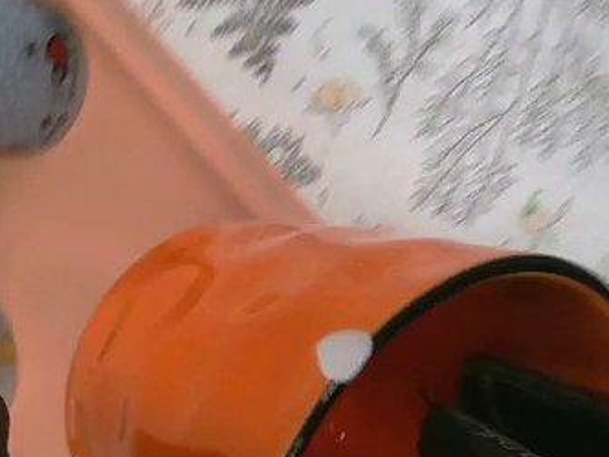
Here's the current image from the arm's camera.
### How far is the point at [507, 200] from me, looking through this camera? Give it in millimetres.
311 millimetres.

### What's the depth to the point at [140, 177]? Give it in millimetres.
333 millimetres.

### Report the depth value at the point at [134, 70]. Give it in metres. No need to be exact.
0.31 metres.

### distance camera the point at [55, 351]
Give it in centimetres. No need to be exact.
34 centimetres.

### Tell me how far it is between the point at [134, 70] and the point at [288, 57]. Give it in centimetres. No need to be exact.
6 centimetres.

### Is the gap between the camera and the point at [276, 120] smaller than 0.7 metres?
Yes.

